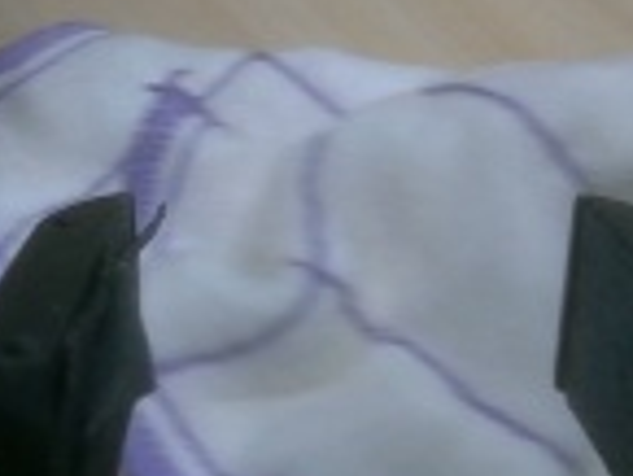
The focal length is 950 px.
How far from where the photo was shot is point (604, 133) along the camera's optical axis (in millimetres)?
187

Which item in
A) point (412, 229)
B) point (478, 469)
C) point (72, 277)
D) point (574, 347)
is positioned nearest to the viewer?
point (72, 277)

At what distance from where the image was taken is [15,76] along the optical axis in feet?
0.703

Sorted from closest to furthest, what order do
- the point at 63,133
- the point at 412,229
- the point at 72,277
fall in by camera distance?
the point at 72,277 → the point at 412,229 → the point at 63,133

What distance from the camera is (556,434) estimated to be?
0.543 ft

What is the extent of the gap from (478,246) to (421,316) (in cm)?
1.7

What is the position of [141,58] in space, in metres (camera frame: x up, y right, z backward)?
(0.041, -0.040, -0.215)

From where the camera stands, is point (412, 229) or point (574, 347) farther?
point (412, 229)

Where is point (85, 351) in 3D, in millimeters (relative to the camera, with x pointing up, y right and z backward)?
(-9, -19, -76)

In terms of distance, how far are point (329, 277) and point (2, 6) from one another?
132 mm

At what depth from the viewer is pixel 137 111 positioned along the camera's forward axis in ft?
0.682

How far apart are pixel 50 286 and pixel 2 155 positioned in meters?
0.138

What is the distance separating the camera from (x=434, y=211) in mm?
183

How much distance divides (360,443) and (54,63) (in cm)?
11.3

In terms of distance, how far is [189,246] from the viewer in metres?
0.193

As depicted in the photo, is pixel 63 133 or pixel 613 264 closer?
pixel 613 264

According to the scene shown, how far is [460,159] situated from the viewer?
18.4cm

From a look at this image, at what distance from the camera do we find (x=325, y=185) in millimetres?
190

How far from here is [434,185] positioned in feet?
0.602

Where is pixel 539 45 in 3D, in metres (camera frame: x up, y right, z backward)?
(0.050, 0.057, -0.247)

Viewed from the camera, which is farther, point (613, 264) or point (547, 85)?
point (547, 85)

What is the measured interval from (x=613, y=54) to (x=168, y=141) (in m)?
0.119
